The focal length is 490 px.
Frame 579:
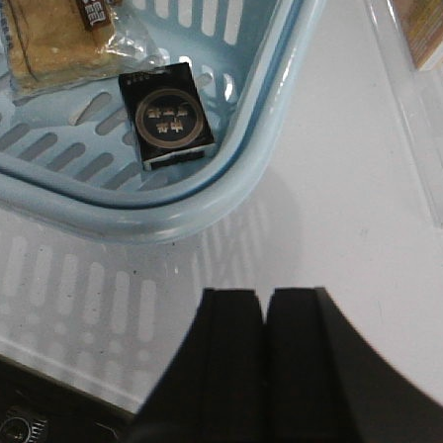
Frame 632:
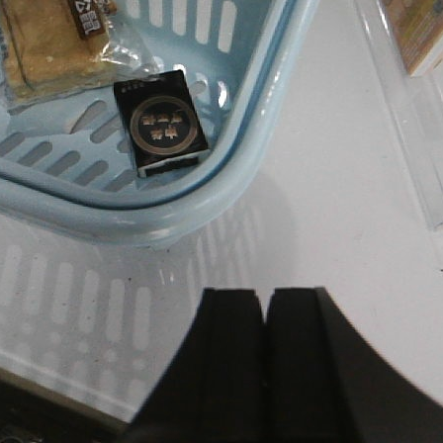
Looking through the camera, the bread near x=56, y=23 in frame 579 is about 350 millimetres away.
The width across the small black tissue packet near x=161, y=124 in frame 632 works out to 54 millimetres.
